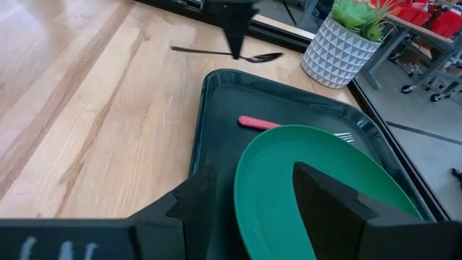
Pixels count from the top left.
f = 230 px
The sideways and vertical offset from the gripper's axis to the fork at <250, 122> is 0.017 meters right and 0.057 meters down.
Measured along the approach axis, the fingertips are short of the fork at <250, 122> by 0.245 meters.
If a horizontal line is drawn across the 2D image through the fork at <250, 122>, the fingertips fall below it.
